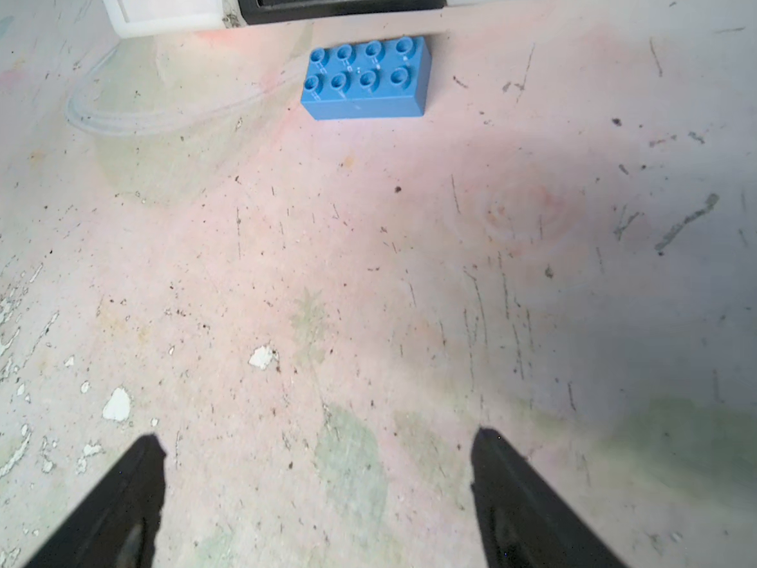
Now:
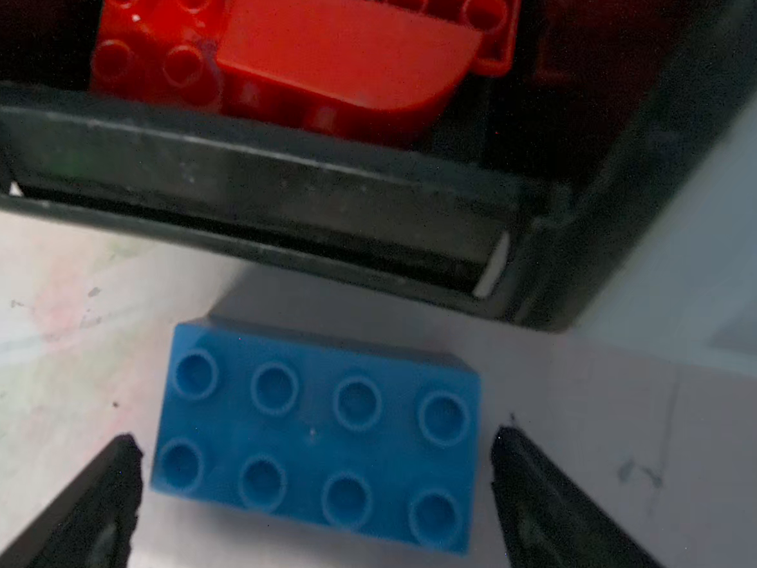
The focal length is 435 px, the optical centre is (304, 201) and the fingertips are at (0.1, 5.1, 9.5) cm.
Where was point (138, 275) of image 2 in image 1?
[299, 62]
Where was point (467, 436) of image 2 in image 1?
[412, 48]
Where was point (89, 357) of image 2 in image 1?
[280, 95]
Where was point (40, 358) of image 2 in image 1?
[261, 99]
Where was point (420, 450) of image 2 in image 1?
[395, 58]
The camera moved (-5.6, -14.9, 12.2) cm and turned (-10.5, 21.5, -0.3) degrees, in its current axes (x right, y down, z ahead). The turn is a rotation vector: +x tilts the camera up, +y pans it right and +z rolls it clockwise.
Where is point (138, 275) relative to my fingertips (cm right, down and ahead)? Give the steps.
In image 1: (299, 62)
Lens distortion: small, but non-square pixels can throw off triangulation
Depth ≈ 11.7 cm
Right of the camera ≈ -4.5 cm
Down from the camera ≈ 1.8 cm
Offset = (right, down, depth) − fingertips = (-4.5, 1.8, 11.7) − (0.1, 5.1, 9.5) = (-4.6, -3.3, 2.2) cm
Is that point where the fingertips would close? no
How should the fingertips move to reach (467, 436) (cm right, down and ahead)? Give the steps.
In image 1: (412, 48)
Lens distortion: small, but non-square pixels can throw off triangulation
Depth ≈ 8.6 cm
Right of the camera ≈ 3.2 cm
Down from the camera ≈ 4.4 cm
Offset = (right, down, depth) − fingertips = (3.2, 4.4, 8.6) − (0.1, 5.1, 9.5) = (3.1, -0.7, -0.9) cm
Is that point where the fingertips would close? maybe
